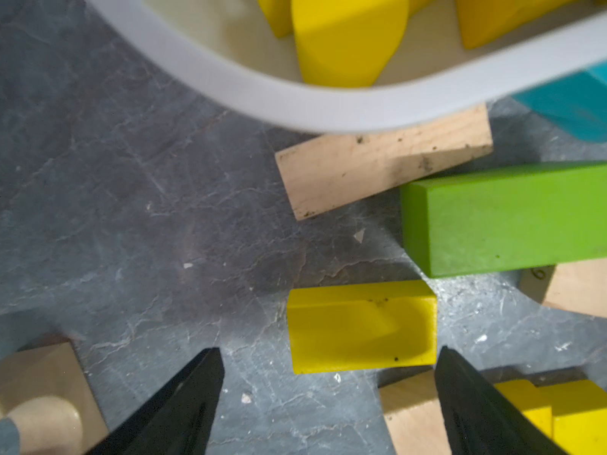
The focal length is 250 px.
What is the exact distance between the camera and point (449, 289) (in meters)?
0.109

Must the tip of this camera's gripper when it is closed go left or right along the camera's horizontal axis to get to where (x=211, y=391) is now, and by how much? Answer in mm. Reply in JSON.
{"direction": "left", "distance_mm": 41}

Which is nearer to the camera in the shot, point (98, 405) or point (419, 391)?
point (419, 391)

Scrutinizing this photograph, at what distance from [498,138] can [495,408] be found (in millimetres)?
88

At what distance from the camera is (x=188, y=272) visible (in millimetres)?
115

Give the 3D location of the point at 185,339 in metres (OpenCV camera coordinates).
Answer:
(-0.053, 0.048, 0.123)

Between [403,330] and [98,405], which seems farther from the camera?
[98,405]

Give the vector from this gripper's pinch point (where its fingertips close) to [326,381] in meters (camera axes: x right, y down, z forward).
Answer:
(0.002, 0.020, 0.026)

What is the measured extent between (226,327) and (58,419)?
0.080 metres

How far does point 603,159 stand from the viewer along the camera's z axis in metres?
0.091

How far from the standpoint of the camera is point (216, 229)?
110mm

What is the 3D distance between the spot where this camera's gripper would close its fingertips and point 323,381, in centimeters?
3.3

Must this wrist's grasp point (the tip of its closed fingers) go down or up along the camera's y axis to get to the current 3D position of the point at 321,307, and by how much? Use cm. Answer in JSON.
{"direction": "up", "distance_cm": 1.9}

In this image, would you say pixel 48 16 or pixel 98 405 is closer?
pixel 48 16

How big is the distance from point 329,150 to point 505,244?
64 mm

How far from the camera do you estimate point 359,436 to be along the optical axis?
128mm

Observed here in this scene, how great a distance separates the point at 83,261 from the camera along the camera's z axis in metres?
0.118

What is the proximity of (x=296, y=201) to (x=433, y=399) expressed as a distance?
0.322 feet

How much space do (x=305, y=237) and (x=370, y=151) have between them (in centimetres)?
4.3

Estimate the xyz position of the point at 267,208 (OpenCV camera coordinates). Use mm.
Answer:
(-14, -8, 107)

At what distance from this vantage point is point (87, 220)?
0.114m

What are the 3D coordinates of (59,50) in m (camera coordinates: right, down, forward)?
(-0.090, -0.061, 0.101)

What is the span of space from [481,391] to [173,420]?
86 millimetres

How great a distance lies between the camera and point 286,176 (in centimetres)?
9.1

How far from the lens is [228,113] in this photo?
10.1cm
